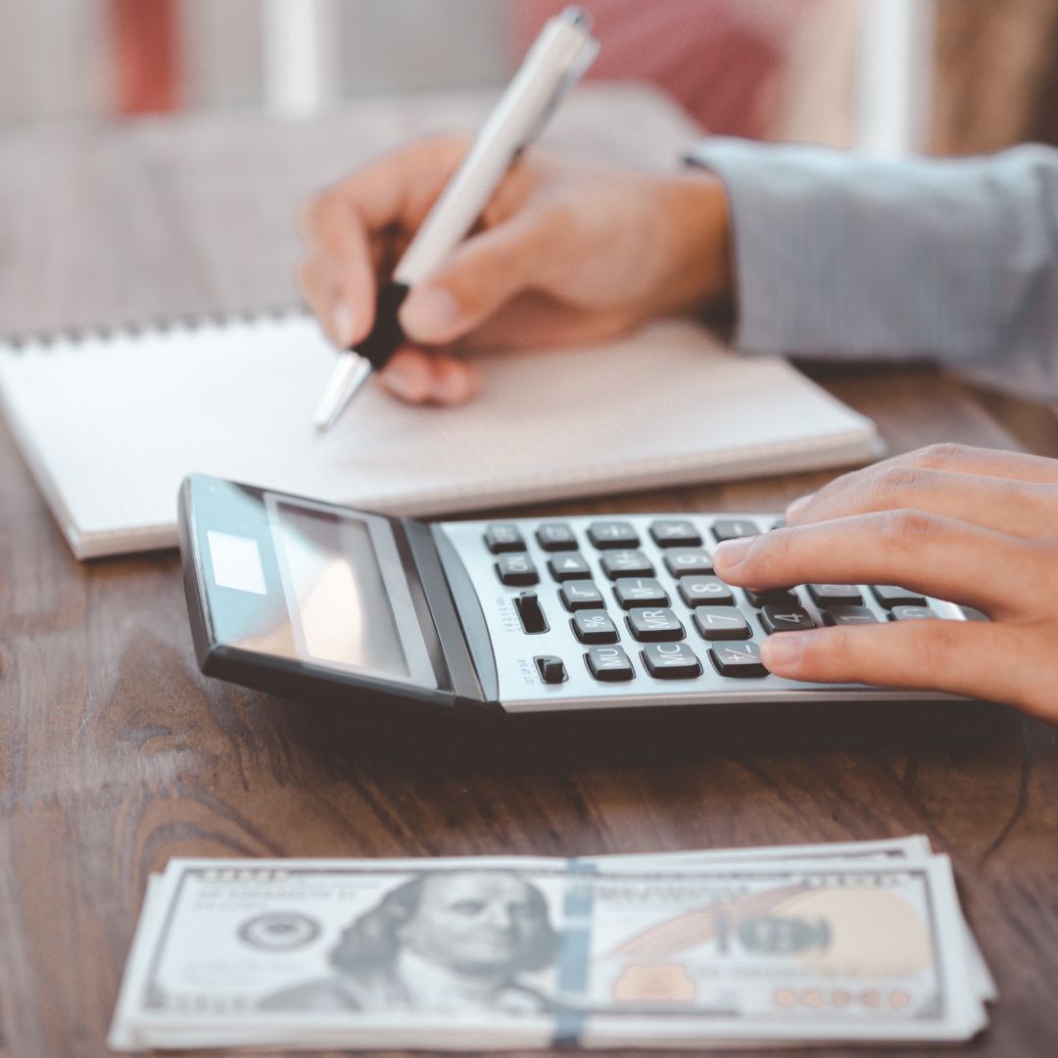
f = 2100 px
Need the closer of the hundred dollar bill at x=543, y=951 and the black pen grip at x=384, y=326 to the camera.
hundred dollar bill

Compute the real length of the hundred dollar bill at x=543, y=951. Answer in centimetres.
14.9

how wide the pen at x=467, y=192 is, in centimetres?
1.1

